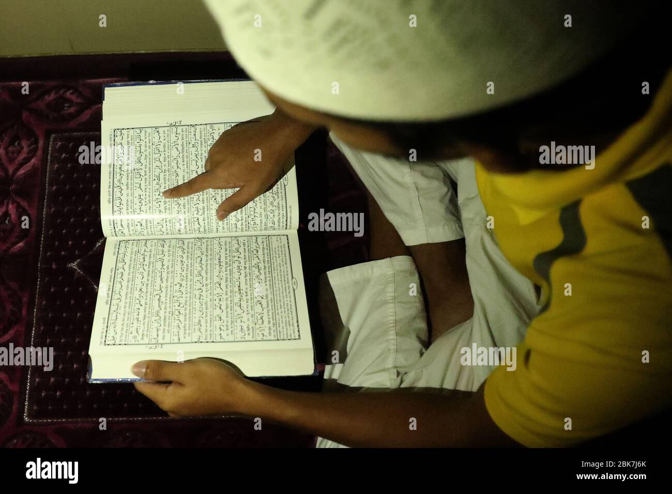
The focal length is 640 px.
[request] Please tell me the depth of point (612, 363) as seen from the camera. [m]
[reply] About 0.497 metres.
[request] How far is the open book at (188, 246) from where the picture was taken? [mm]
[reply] Looks like 729 millimetres.
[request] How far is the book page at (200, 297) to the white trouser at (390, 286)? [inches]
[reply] approx 8.7 inches
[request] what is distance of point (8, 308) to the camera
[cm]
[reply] About 79.6 centimetres.
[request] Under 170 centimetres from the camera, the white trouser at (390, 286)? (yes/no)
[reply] yes
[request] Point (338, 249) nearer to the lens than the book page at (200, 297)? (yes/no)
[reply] no
